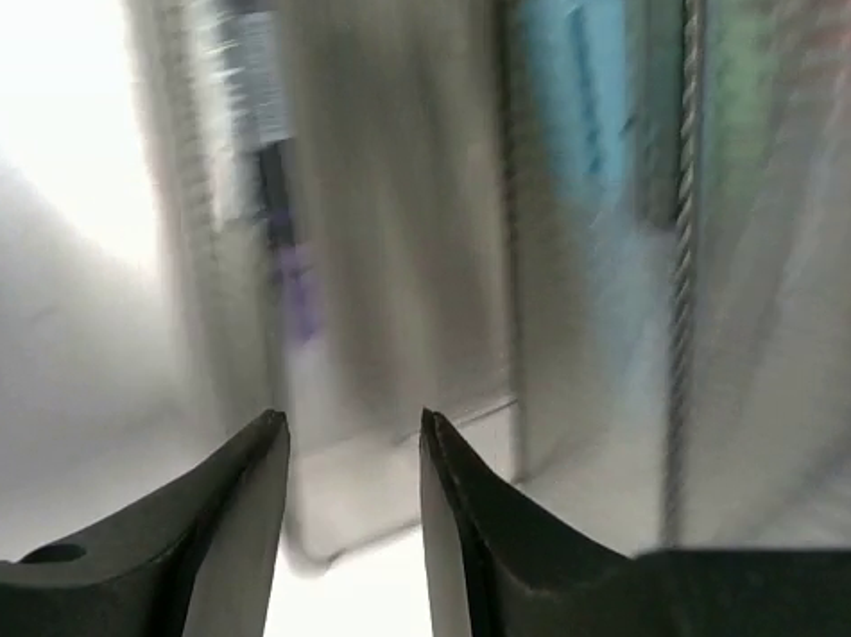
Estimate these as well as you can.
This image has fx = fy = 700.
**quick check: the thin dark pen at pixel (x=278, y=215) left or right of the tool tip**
left

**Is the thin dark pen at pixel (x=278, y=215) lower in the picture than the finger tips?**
no

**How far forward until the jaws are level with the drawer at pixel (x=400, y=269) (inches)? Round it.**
3 inches

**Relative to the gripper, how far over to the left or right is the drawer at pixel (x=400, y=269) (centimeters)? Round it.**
right 1 centimeter

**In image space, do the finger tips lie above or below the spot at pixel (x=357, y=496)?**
above

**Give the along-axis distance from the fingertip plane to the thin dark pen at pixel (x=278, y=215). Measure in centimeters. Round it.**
7 centimeters

